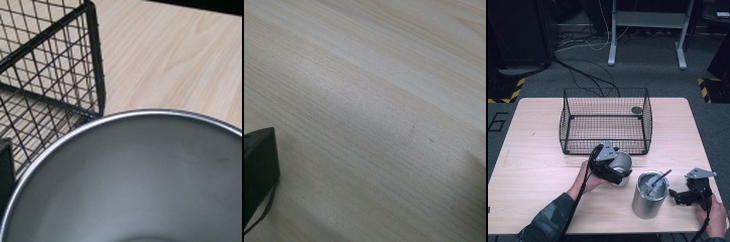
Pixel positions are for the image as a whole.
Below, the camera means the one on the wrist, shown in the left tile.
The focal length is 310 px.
**Is pixel (3, 64) further back in the scene than pixel (132, 93)? True or false?**
False.

**I'd like the distance from the camera to pixel (38, 88). Use a full sentence.**
The image puts pixel (38, 88) at a depth of 0.30 m.

**Next: pixel (139, 56) or pixel (10, 85), which is closer to the camera? Use a full sentence.**
Looking at pixel (139, 56) and pixel (10, 85), the camera sits closer to pixel (10, 85).

